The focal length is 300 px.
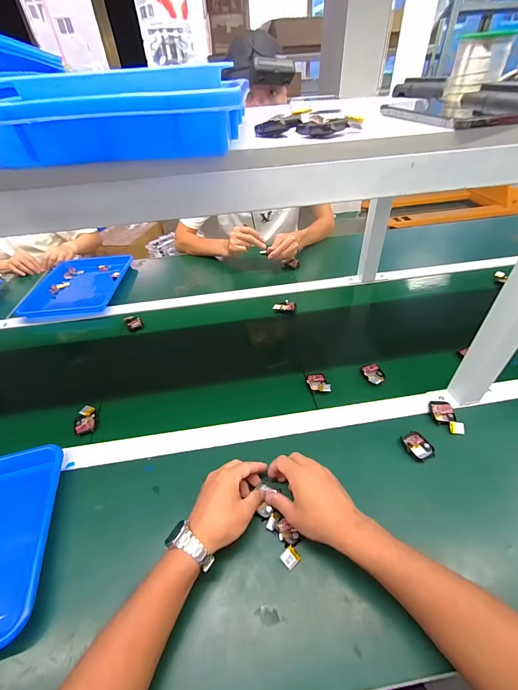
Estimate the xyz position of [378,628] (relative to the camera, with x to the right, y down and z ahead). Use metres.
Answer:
(0.133, 0.315, 0.339)

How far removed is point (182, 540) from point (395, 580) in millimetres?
232

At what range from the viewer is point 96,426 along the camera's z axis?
551 mm

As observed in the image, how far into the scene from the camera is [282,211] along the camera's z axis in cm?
106.4

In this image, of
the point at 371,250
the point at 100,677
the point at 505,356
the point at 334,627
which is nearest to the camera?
the point at 100,677

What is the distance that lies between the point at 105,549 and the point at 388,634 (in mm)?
359

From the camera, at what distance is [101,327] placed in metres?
1.41

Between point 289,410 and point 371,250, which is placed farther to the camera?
point 371,250

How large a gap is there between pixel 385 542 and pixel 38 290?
1.01m

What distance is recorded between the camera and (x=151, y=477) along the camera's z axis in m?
0.48

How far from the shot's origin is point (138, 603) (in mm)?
310

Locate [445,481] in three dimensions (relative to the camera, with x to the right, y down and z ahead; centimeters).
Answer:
(27.5, 20.1, 44.9)

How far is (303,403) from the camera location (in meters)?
0.58

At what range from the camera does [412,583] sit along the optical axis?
31.0 cm

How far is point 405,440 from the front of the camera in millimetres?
485

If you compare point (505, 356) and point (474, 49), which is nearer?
point (474, 49)

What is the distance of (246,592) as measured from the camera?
37.0 centimetres

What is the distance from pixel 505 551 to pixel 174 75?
2.020 feet

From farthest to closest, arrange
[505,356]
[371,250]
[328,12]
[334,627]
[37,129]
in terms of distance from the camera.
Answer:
[328,12], [371,250], [505,356], [334,627], [37,129]

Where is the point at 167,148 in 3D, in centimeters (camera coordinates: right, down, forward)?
(-7.4, -15.9, 24.7)

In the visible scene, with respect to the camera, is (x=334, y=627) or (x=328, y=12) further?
(x=328, y=12)

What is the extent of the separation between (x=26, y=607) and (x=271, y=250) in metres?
0.84

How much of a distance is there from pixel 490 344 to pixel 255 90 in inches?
30.46
